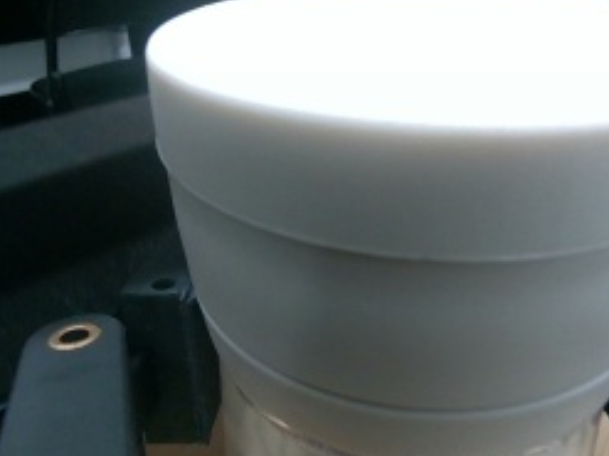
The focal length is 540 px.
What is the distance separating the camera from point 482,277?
4.7 centimetres

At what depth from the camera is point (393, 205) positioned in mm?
45

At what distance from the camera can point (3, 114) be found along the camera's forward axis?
187.7 cm

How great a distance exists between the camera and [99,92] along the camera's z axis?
49.81 inches

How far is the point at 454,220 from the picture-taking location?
4.4cm

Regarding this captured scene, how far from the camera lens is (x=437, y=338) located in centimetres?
5.1

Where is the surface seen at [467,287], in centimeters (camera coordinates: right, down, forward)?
(1.5, 0.5, 4.8)

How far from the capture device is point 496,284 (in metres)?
0.047

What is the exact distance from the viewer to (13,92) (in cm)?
173.7

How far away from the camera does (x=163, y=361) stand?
0.082 meters
